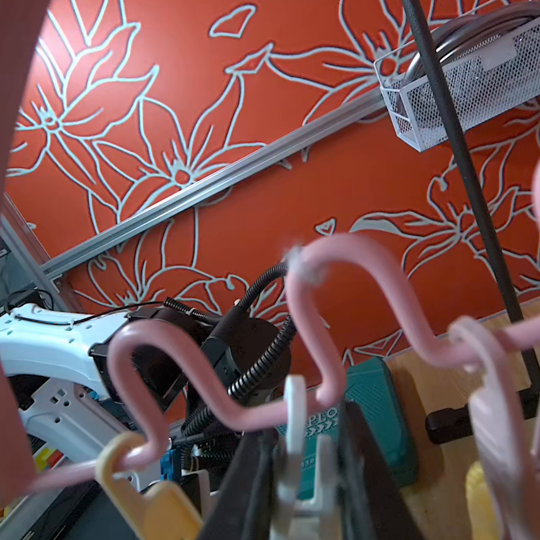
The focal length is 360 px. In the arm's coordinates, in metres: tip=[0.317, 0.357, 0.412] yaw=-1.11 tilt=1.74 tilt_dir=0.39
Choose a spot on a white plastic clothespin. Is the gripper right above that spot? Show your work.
White plastic clothespin: pixel (297, 440)
Where the gripper would land: (308, 425)
Gap right in the image ≈ -0.001 m
Gap up in the image ≈ -0.007 m
Image right, in the arm's axes = (cos(yaw), sin(yaw)) = (cos(-1.11), sin(-1.11)) = (0.445, -0.896)
Image up, in the arm's axes = (-sin(yaw), cos(yaw)) = (0.896, 0.445)
Move = gap right × image right + gap up × image up = -0.001 × (0.445, -0.896) + (-0.007) × (0.896, 0.445) = (-0.007, -0.002) m
Target = tip + move = (0.317, 0.357) + (-0.007, -0.002) = (0.310, 0.355) m
Distance to move = √((-0.007)² + (-0.002)²) = 0.007 m
Lined up (within 0.02 m)? 0.007 < 0.02, so yes
